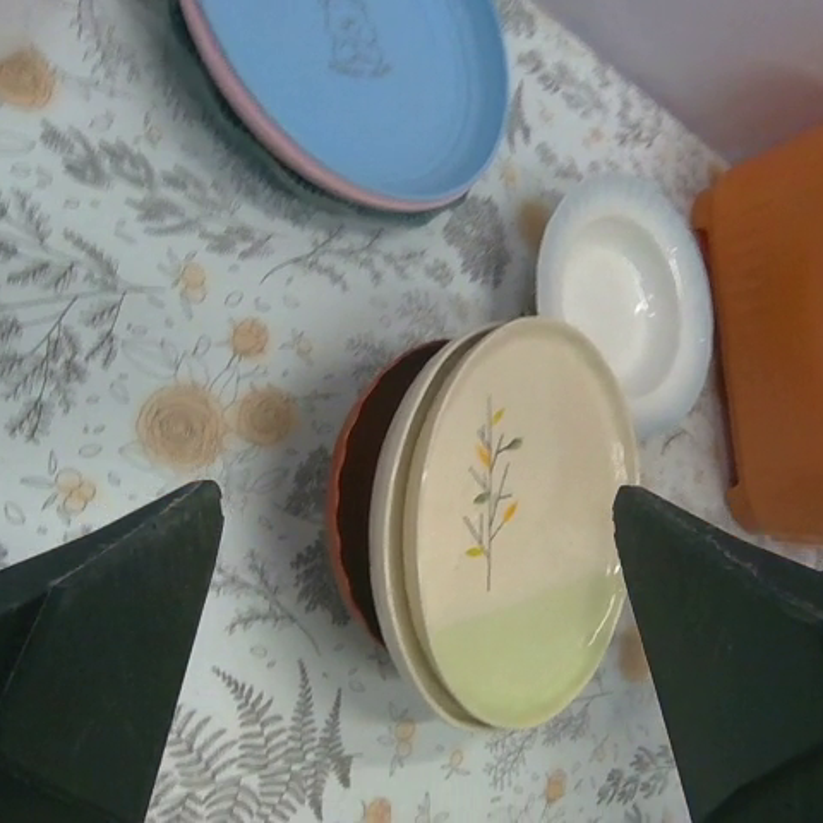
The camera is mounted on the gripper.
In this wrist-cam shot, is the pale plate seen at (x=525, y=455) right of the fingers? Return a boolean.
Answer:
True
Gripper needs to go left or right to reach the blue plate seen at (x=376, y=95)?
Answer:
Left
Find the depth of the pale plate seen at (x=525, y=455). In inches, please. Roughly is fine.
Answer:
14 inches
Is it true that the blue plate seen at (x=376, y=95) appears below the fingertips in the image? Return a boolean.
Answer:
False
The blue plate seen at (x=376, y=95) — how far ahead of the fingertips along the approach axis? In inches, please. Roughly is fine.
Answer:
11 inches
